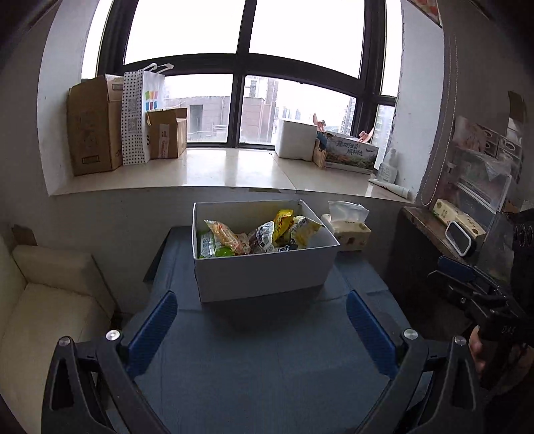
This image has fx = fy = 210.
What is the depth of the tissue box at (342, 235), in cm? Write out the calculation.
Physical size ~ 8.3 cm
Endpoints: (339, 249), (346, 221)
Size in the image = sqrt((346 - 339)**2 + (249 - 221)**2) = 29 px
Distance from the camera = focal length * physical size / size in the image = 210 * 8.3 / 29 = 60.1 cm
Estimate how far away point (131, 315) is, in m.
0.830
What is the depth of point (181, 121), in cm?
75.5
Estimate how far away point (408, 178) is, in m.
0.719
